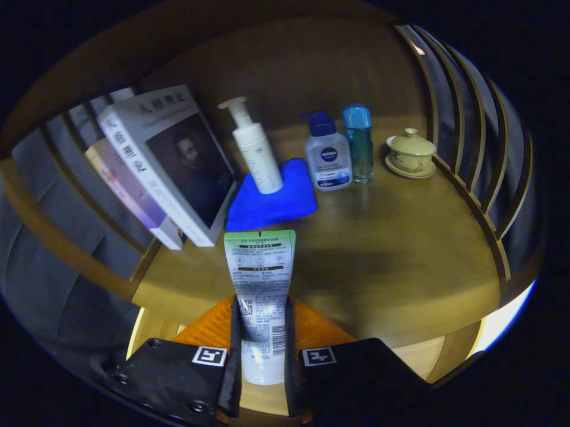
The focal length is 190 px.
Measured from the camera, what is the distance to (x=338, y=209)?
26.2cm

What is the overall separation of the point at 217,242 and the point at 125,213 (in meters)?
0.18

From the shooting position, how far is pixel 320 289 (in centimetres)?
18.1

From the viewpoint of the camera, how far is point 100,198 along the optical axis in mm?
199

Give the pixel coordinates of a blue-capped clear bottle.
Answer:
(359,142)

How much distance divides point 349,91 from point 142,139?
30.7 cm

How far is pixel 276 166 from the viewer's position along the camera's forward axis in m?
0.29

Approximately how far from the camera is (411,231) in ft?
0.66

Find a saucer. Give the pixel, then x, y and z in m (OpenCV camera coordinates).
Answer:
(404,172), at (0.189, -0.075, 0.260)

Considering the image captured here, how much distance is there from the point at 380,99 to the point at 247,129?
229mm

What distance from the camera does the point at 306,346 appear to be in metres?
0.07

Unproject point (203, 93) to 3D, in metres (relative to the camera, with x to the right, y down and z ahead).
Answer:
(-0.140, -0.254, 0.267)

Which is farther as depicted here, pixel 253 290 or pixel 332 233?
pixel 332 233

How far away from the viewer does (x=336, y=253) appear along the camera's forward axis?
0.21 metres

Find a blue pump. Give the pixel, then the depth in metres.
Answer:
(327, 155), 0.240 metres

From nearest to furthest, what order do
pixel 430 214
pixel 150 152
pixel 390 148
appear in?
pixel 150 152, pixel 430 214, pixel 390 148

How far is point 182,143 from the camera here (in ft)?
0.74

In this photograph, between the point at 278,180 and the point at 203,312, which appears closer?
the point at 203,312

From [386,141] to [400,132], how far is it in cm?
4.2

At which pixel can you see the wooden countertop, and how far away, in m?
[392,261], 0.182 m

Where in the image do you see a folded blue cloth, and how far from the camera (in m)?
[271, 204], 0.266 m

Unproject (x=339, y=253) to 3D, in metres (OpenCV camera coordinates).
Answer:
(0.062, 0.051, 0.209)

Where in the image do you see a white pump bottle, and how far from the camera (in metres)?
[256,151], 0.253 metres
